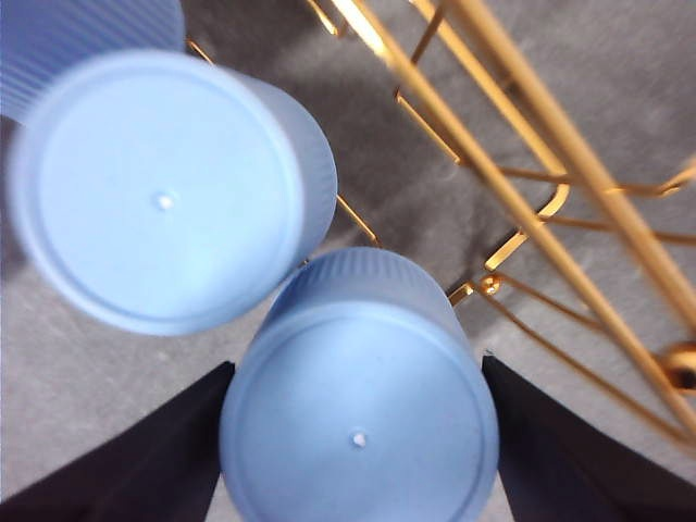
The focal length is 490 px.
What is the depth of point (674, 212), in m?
0.258
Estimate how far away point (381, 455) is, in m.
0.098
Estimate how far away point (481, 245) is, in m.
0.256
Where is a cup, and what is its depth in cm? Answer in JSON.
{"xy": [359, 396], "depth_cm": 9.7}
